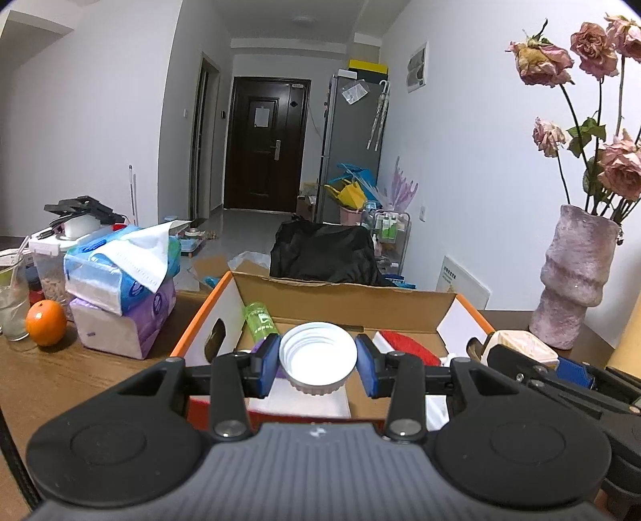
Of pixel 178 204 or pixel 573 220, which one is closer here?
pixel 573 220

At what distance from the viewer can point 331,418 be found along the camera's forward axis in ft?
0.59

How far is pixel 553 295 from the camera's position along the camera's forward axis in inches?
15.55

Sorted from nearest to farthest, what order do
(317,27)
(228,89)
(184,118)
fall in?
(184,118), (317,27), (228,89)

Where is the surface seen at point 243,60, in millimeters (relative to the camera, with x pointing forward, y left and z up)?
(3597, 1130, 3084)

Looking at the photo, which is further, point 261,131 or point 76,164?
point 261,131

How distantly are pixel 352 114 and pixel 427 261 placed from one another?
1.73m

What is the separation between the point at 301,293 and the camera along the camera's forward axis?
399mm

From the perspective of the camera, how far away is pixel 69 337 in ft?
0.95

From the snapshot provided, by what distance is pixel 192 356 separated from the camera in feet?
0.78

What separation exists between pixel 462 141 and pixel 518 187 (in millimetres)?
498

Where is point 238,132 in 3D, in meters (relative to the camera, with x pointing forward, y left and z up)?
(4.071, 1.203, 2.027)

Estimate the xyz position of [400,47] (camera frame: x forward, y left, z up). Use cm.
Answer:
(210.1, -73.3, 198.2)

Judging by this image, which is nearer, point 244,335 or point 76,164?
point 244,335

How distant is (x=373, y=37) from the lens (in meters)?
2.72

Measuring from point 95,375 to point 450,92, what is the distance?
1787 millimetres

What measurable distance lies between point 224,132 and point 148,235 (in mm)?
4322

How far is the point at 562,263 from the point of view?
1.201 feet

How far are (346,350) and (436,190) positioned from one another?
1608 millimetres

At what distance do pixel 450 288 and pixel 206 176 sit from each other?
3253 mm

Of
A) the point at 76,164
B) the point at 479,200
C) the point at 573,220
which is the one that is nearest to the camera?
the point at 573,220

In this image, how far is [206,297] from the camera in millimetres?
453

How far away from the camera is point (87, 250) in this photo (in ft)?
0.86
